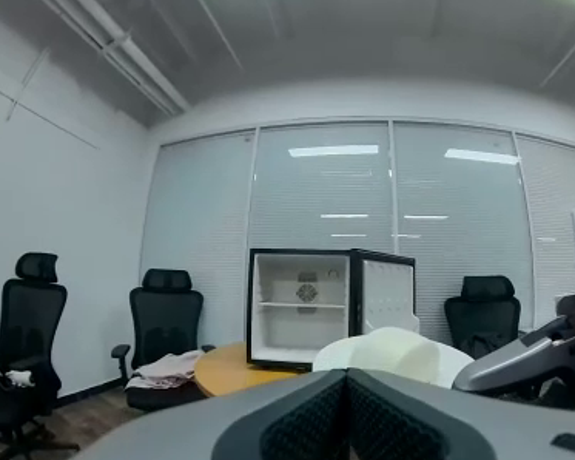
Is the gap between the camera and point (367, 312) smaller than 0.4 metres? no
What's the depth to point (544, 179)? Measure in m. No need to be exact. 1.2 metres
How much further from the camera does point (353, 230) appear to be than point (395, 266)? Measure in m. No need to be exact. 0.7 metres
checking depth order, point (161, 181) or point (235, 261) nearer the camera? point (235, 261)
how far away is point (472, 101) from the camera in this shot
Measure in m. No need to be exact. 1.5 metres
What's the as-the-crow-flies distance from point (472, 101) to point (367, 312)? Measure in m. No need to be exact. 2.1 metres
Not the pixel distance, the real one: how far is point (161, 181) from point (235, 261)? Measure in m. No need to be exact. 1.2 metres
